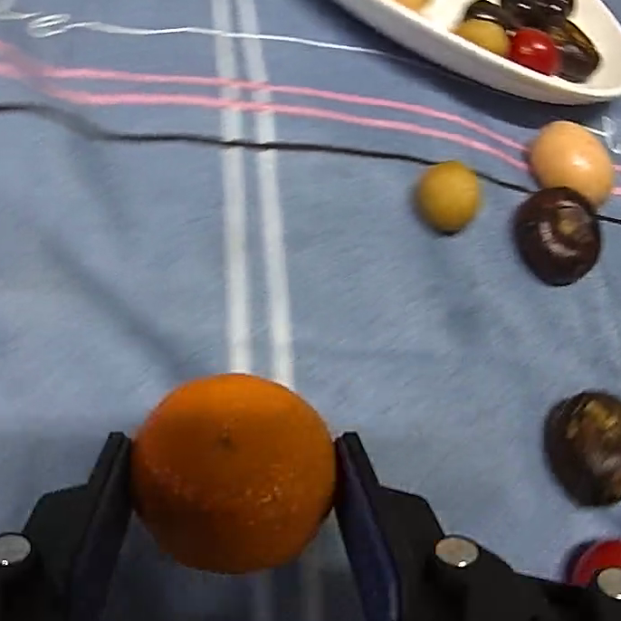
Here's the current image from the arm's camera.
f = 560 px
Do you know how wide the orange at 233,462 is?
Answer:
41 millimeters
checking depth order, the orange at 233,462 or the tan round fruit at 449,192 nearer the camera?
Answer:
the orange
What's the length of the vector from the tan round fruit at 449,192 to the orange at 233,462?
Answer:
140 millimeters
